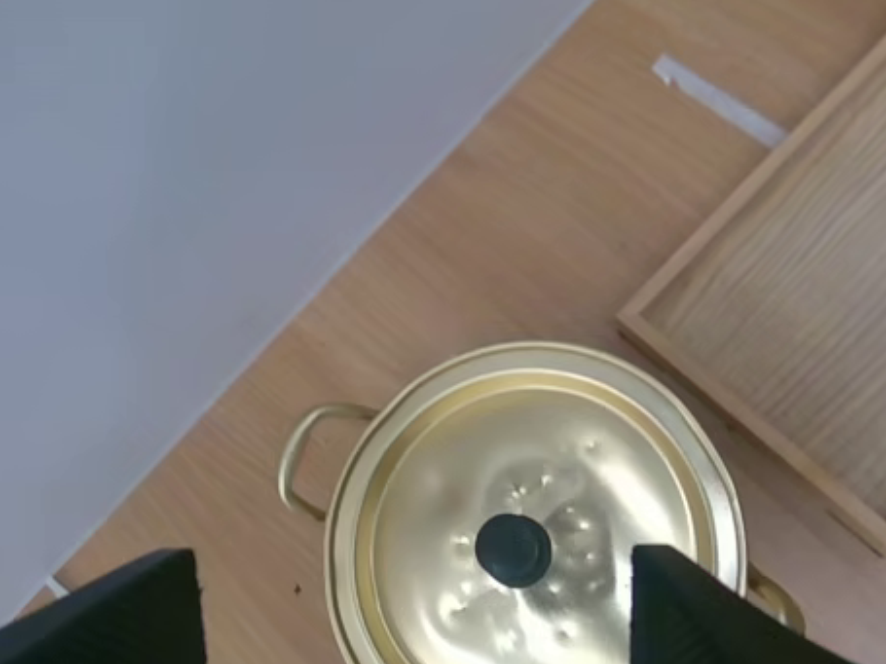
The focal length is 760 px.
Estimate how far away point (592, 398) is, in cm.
31.4
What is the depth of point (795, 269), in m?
0.366
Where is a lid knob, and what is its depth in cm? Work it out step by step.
Pixel: (513, 544)
Opposite edges: (513, 515), (513, 587)
Size in pixels = 587 - 515 = 72 px
Real size ≈ 2.7 cm
Distance = focal length × real size / size in pixels = 760 × 2.7 / 72 = 28.5 cm
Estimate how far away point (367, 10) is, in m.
0.332
